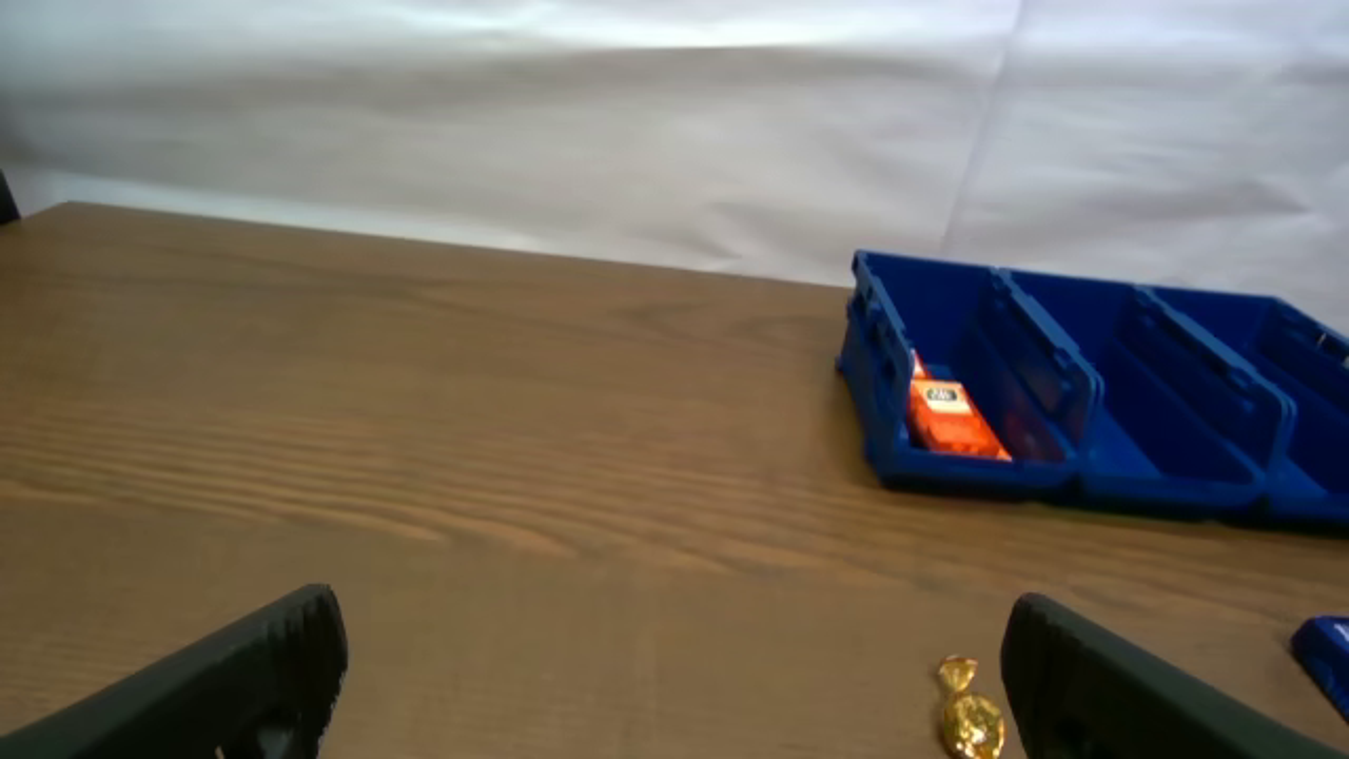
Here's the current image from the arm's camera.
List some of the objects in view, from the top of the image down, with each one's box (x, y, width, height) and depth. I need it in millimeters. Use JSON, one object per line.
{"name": "blue plastic bin", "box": [837, 251, 263, 244], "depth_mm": 471}
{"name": "blue plastic bin", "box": [1012, 272, 280, 245], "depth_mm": 398}
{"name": "blue plastic bin", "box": [1155, 289, 194, 236], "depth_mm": 427}
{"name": "orange snack package", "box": [908, 354, 104, 106], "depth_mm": 387}

